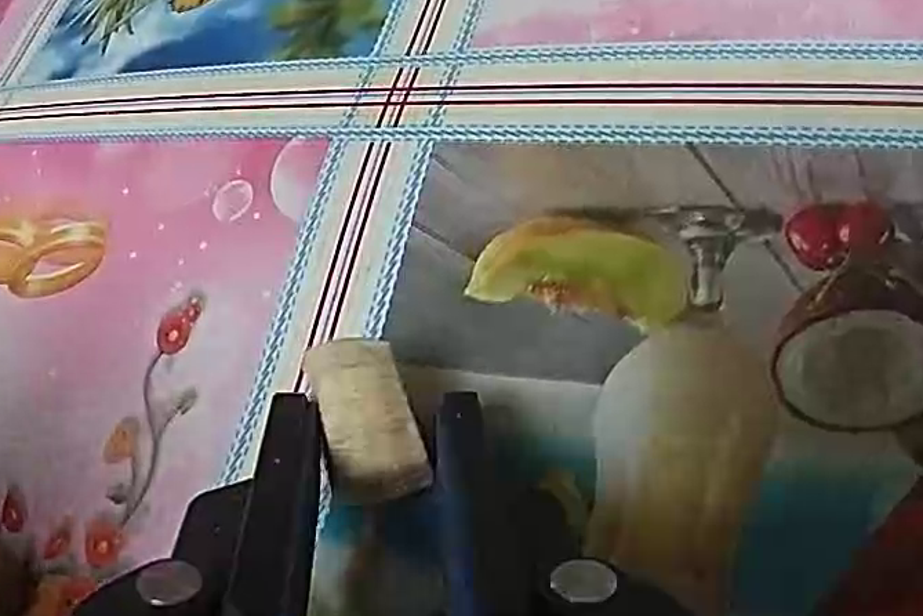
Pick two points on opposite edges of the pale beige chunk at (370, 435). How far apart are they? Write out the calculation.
Actual size ~ 2.5 cm
Endpoints: (340, 339), (392, 501)
Size in the image = sqrt((392 - 340)**2 + (501 - 339)**2) = 170 px
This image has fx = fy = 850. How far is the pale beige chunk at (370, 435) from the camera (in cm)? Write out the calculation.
Distance = focal length * actual size / size in the image = 850 * 2.5 / 170 = 12.5 cm
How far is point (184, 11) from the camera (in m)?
0.226
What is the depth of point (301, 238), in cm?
16.4
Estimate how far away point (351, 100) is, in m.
0.179
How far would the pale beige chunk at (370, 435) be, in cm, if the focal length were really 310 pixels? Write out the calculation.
Distance = focal length * actual size / size in the image = 310 * 2.5 / 170 = 4.6 cm
